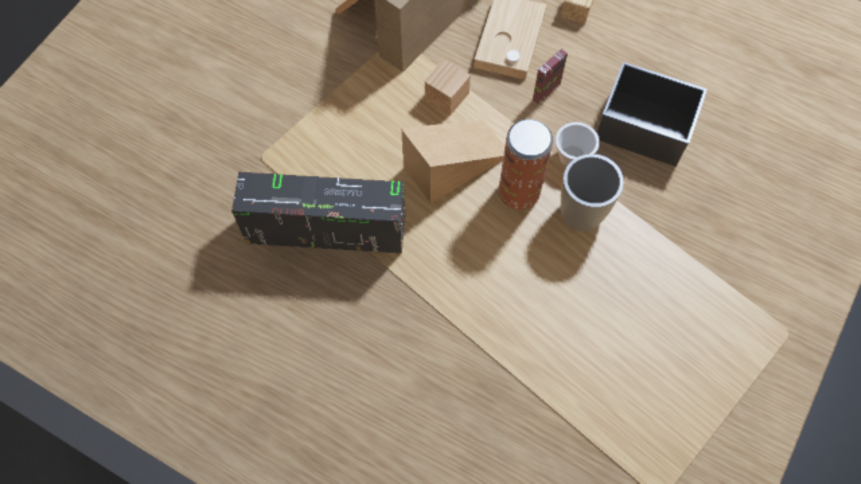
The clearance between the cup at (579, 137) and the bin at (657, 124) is 15 millimetres.
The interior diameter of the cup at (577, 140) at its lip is 47 millimetres.
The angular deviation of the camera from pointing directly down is 24°.
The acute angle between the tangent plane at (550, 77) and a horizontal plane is 89°.
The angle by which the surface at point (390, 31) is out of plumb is 0°.
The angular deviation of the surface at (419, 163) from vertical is 1°.
